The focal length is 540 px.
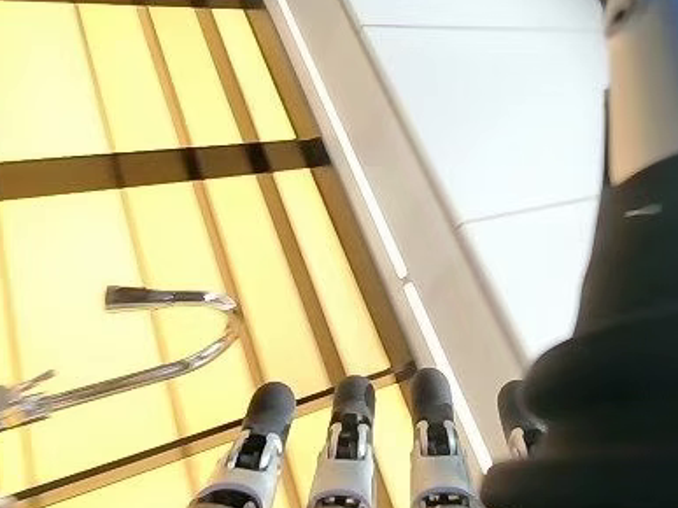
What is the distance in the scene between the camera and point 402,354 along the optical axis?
105.2 cm

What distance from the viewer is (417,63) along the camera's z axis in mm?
1008

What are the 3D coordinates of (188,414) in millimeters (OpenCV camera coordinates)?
(-250, 270, 931)

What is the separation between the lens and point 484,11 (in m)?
1.16

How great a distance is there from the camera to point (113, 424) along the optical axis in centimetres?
89.6

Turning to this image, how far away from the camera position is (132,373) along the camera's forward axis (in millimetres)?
941

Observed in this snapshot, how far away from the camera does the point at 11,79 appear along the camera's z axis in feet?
3.64

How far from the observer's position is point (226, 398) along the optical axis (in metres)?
0.96

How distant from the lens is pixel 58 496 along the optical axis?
2.731 feet

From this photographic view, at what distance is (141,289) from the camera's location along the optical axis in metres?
1.01
